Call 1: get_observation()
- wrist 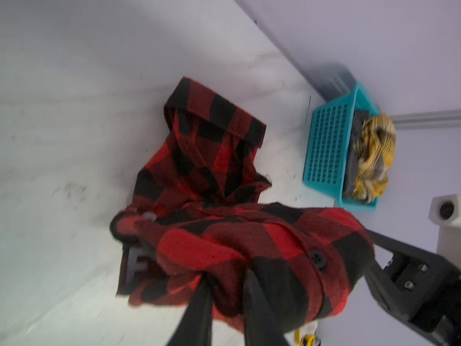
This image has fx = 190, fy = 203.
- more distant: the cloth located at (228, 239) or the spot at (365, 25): spot at (365, 25)
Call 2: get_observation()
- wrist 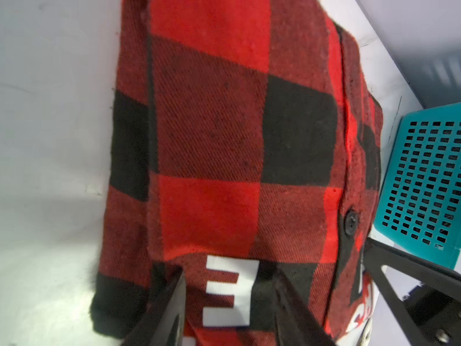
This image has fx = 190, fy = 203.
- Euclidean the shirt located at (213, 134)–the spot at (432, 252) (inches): 14.7
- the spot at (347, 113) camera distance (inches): 4.0
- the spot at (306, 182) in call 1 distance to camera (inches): 19.2
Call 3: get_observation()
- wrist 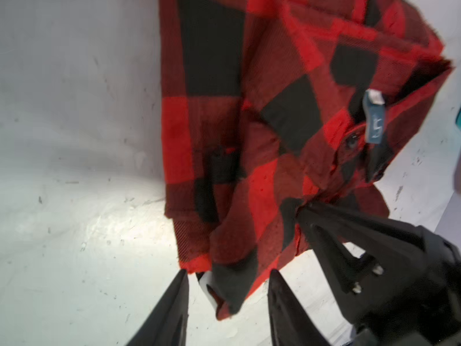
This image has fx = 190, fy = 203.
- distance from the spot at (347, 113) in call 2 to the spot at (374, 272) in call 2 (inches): 5.8
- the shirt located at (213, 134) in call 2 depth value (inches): 2.7
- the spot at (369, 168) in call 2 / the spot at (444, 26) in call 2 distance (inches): 9.6
